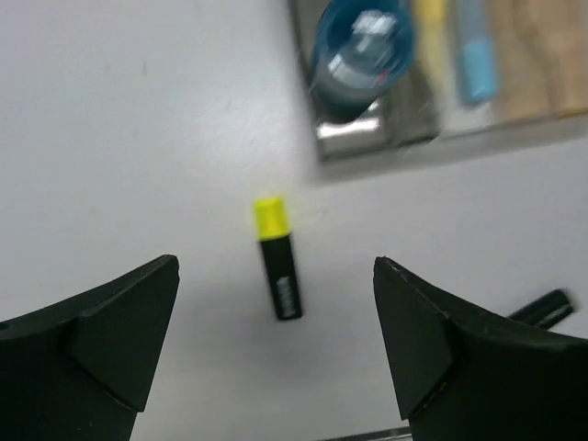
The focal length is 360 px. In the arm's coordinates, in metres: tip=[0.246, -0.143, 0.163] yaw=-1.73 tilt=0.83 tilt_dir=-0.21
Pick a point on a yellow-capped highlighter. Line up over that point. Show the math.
Yellow-capped highlighter: pixel (278, 271)
Where the gripper would land: (273, 235)
Error right in the picture: about 0.004 m
Error up in the picture: about -0.029 m
Picture right, in the arm's axes = (cos(yaw), sin(yaw)) = (cos(-1.73), sin(-1.73)) = (-0.159, -0.987)
Picture up, in the arm's axes = (-sin(yaw), cos(yaw)) = (0.987, -0.159)
Move = error right * picture right + error up * picture up = 0.004 * (-0.159, -0.987) + (-0.029) * (0.987, -0.159) = (-0.029, 0.001) m
Goal = tip + move = (0.246, -0.143) + (-0.029, 0.001) = (0.217, -0.142) m
Length of the move = sqrt((-0.029)^2 + 0.001^2) = 0.029 m
Already lined up (within 0.02 m)? 0.029 >= 0.02, so no
